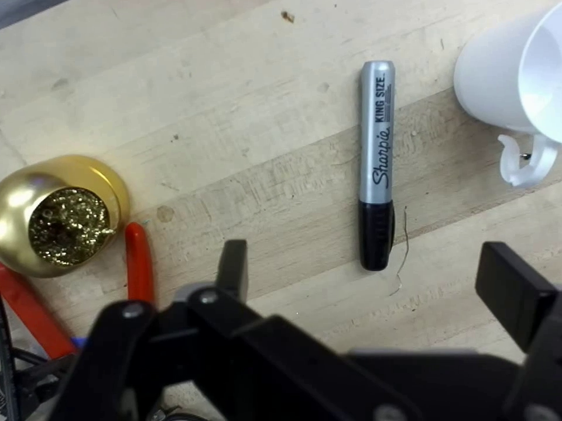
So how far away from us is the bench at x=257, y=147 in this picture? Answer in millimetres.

292 millimetres

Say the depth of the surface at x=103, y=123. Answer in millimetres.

283 millimetres

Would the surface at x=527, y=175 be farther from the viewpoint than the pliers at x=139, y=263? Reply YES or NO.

NO

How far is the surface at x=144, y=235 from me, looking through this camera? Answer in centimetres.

29.8 centimetres

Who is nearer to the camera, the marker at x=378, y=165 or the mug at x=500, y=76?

The mug

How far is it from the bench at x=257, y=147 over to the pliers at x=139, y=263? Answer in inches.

4.5 inches

